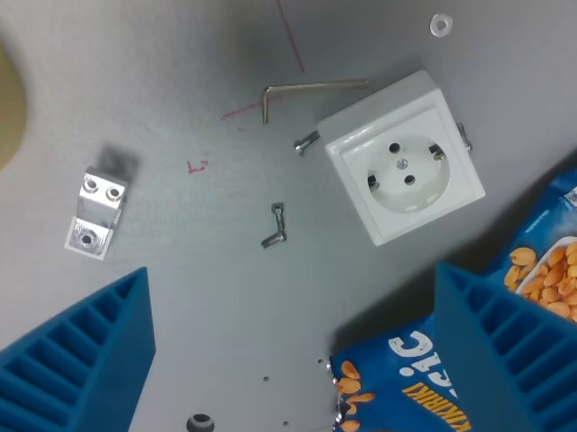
the spot at <259, 12>-to-spot at <309, 267> depth gap	5.7 centimeters
depth reading for the bent hex key seen at <307, 86>	38.4 centimeters
the small washer seen at <441, 25> to the bent hex key seen at <307, 86> straight line	7.6 centimeters
the spot at <380, 267> vs the white wall socket seen at <403, 157> farther	The spot at <380, 267>
the small metal bracket seen at <96, 214> depth from viewpoint	38.2 centimeters
